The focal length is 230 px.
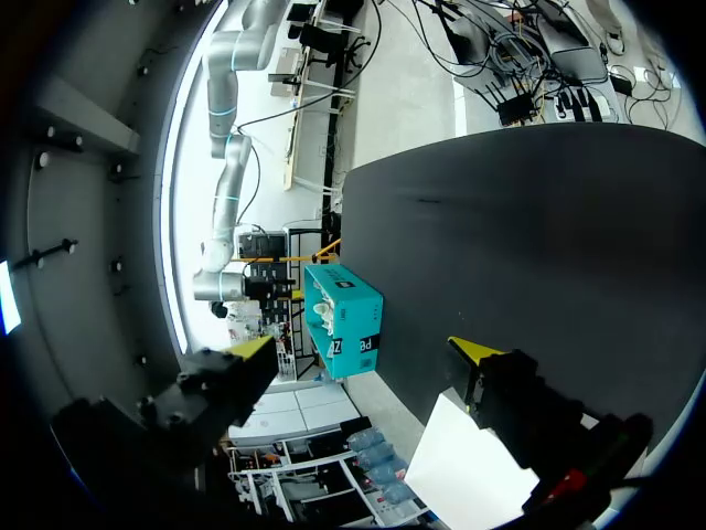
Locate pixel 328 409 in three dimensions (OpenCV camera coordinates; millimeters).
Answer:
(-471, 2170, 2784)

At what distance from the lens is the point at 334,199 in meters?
3.340

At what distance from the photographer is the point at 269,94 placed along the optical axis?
2790 millimetres

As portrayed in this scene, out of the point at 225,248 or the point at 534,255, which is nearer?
the point at 534,255

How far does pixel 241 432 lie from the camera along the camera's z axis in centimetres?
210.8

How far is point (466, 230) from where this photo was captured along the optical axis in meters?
0.403

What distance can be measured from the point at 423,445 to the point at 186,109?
422.5 centimetres

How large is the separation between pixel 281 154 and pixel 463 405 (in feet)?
11.782

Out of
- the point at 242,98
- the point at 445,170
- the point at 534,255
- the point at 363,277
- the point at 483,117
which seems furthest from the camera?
the point at 242,98

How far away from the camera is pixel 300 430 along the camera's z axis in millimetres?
2343

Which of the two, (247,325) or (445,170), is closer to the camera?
(445,170)

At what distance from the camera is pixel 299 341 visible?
3730 mm

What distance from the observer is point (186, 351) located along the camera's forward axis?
2760 mm

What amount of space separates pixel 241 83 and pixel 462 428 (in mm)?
4259

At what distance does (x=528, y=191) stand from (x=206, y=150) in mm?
3668

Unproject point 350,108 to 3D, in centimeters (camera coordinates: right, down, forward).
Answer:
(-15.4, -209.1, 279.3)

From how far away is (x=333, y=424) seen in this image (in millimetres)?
2499

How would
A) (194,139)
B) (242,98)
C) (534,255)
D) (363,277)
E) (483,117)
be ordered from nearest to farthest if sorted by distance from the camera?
(534,255) < (363,277) < (483,117) < (194,139) < (242,98)

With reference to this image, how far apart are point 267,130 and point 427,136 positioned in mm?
2541

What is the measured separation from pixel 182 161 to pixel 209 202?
805mm

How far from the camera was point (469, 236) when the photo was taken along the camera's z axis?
0.397 metres

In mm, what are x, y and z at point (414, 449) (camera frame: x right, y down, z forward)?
(518, 1884, 1642)

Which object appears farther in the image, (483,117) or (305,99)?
(305,99)
